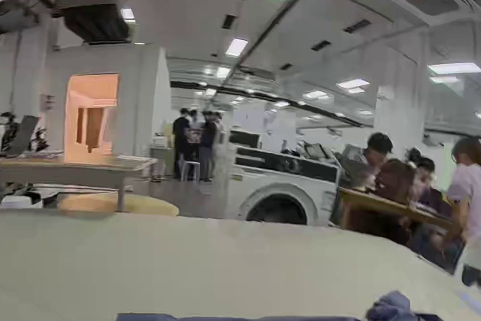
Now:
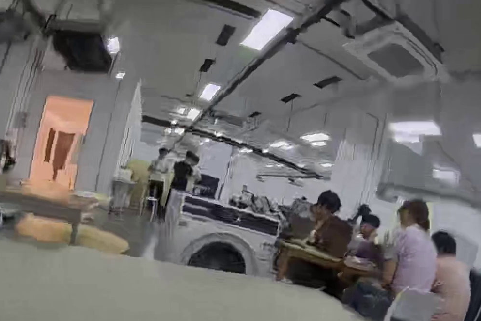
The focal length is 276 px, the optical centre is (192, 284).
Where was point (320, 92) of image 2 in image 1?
[351, 37]
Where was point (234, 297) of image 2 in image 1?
[307, 251]
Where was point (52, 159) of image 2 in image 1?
[84, 137]
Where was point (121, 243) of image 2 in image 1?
[170, 207]
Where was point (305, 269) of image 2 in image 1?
[367, 218]
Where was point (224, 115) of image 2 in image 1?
[254, 71]
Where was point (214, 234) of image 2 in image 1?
[271, 185]
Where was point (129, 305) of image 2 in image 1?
[195, 268]
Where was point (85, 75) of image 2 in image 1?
[105, 49]
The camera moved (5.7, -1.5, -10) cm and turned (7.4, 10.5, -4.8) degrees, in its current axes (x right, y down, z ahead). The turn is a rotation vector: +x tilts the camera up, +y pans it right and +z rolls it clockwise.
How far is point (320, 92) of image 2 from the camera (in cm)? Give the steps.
Match in image 1: (351, 37)
Lens distortion: too large to triangulate
Depth by eye ≈ 656.1 cm
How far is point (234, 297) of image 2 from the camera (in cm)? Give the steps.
Match in image 1: (307, 251)
Lens distortion: too large to triangulate
Depth by eye ≈ 93.0 cm
